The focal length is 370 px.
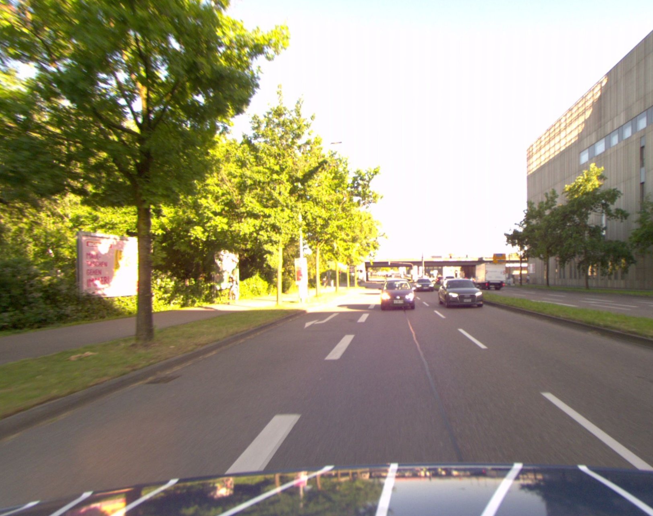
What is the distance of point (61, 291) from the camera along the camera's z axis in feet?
52.5

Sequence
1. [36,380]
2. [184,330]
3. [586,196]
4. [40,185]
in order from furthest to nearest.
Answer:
[586,196], [184,330], [40,185], [36,380]

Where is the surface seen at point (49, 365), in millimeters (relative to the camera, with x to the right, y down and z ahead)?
(-5254, 2157, 8254)

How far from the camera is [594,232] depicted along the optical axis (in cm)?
3673

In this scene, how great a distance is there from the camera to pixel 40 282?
16.1 m

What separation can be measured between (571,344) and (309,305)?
15.8 meters

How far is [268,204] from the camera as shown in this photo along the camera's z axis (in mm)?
18791

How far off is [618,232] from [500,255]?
27.1 meters

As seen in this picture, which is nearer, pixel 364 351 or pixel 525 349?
pixel 525 349

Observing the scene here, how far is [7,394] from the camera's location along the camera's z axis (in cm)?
634

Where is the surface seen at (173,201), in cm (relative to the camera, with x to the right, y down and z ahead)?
(-335, -127, 940)

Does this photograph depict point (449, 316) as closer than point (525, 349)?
No

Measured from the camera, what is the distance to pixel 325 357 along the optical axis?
7937mm

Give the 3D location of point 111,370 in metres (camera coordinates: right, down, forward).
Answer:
(-3.69, 2.05, 7.31)

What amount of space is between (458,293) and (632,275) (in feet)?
109

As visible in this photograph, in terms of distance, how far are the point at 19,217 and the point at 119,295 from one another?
295 inches

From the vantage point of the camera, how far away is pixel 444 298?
58.2ft

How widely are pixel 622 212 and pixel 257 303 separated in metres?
34.6

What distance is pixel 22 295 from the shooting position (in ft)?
52.1

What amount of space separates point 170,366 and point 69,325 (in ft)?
33.6

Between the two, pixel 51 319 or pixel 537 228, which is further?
pixel 537 228

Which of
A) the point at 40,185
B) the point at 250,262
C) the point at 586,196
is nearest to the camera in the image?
the point at 40,185

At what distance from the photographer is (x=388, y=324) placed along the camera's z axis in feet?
41.8
